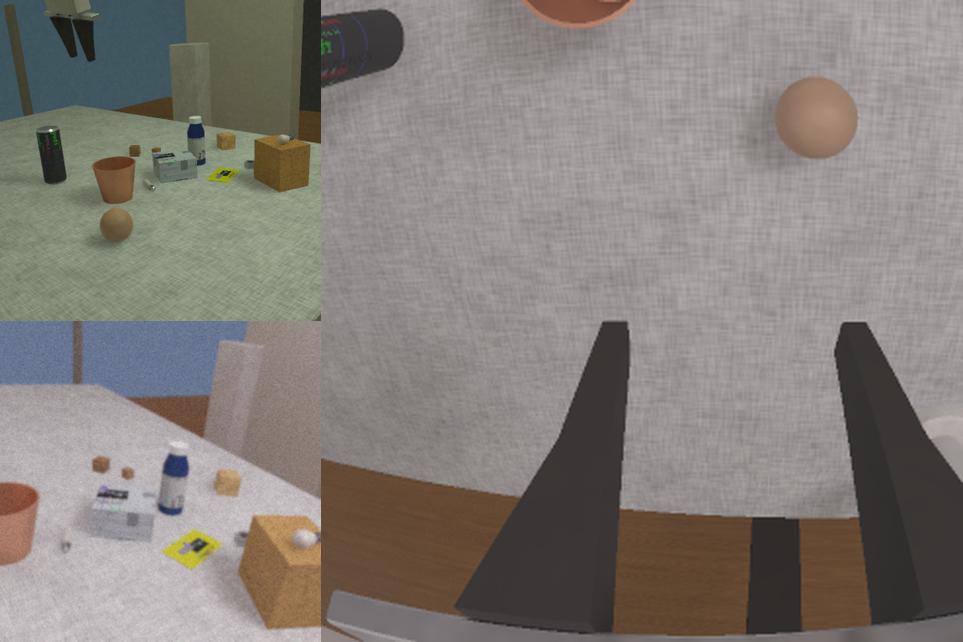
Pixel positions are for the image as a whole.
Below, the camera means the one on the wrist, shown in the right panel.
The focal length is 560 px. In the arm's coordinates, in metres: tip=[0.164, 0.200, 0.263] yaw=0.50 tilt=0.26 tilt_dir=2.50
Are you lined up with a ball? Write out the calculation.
Ball: pixel (815, 117)
Going straight down, the gripper lands at: (751, 103)
Gap right in the image: about 0.041 m
Gap up in the image: about 0.003 m
Image right, in the arm's axes = (cos(yaw), sin(yaw)) = (cos(0.50), sin(0.50)) = (0.878, 0.479)
Image up, in the arm's axes = (-sin(yaw), cos(yaw)) = (-0.479, 0.878)
Move = gap right * image right + gap up * image up = 0.041 * (0.878, 0.479) + 0.003 * (-0.479, 0.878) = (0.035, 0.022) m
New position = tip + move = (0.164, 0.200) + (0.035, 0.022) = (0.199, 0.222) m
Distance to move = sqrt(0.035^2 + 0.022^2) = 0.041 m
Lined up (within 0.02 m)? 0.041 >= 0.02, so no
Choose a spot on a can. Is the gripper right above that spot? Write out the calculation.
Can: pixel (323, 51)
Going straight down, the gripper lands at: (751, 103)
Gap right in the image: about -0.278 m
Gap up in the image: about 0.062 m
Image right, in the arm's axes = (cos(yaw), sin(yaw)) = (cos(0.50), sin(0.50)) = (0.878, 0.479)
Image up, in the arm's axes = (-sin(yaw), cos(yaw)) = (-0.479, 0.878)
Move = gap right * image right + gap up * image up = -0.278 * (0.878, 0.479) + 0.062 * (-0.479, 0.878) = (-0.274, -0.079) m
New position = tip + move = (0.164, 0.200) + (-0.274, -0.079) = (-0.110, 0.121) m
Distance to move = sqrt((-0.274)^2 + (-0.079)^2) = 0.285 m
Lined up (within 0.02 m)? 0.285 >= 0.02, so no
